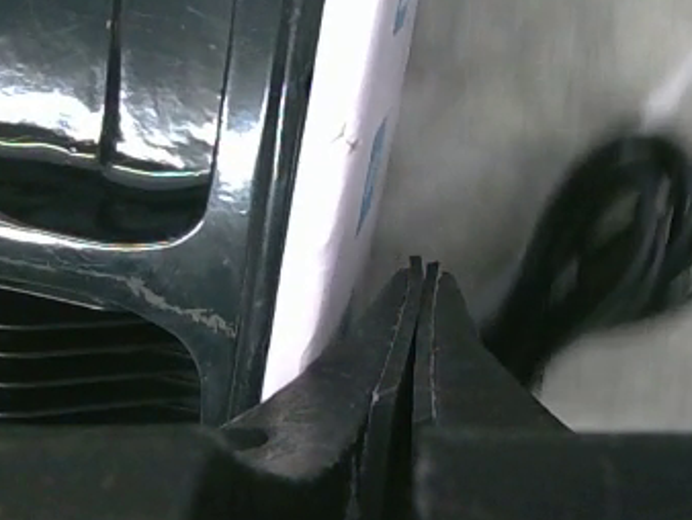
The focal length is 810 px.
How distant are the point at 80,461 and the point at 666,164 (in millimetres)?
124

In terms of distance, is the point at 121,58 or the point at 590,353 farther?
the point at 590,353

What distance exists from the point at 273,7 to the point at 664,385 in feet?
0.367

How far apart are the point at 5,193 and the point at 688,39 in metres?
0.112

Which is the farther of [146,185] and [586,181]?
[586,181]

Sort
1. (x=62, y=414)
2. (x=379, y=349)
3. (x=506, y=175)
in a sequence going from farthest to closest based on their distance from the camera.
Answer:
(x=506, y=175) > (x=62, y=414) > (x=379, y=349)

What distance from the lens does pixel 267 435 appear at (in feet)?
0.258

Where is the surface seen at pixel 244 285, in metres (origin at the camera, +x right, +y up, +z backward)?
(-0.014, -0.003, -0.115)

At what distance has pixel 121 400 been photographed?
4.93 inches

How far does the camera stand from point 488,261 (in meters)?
0.156

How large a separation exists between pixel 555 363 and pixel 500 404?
3.25 inches

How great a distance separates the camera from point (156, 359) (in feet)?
0.402

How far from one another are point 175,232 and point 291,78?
0.089 feet

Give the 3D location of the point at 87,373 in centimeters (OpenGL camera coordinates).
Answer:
(-3.7, -1.6, -12.4)

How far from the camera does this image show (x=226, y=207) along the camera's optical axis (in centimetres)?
11.3

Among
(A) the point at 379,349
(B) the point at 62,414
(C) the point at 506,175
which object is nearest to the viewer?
(A) the point at 379,349

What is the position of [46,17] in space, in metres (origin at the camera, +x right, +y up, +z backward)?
(-0.041, 0.033, -0.113)

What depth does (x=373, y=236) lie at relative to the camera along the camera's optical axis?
0.156 meters

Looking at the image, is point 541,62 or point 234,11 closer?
point 234,11

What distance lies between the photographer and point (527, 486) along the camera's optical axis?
32 mm

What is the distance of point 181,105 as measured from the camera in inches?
4.47

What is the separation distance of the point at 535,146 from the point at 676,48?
0.031 metres

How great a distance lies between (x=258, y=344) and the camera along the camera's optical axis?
0.118 m
